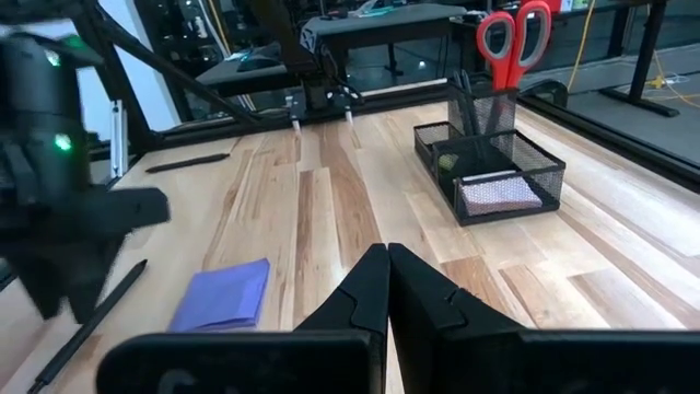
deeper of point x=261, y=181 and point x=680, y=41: point x=680, y=41
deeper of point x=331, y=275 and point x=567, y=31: point x=567, y=31
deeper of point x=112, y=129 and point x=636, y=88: point x=636, y=88
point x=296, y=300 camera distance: 30 centimeters
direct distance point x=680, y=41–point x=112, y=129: 455 centimeters
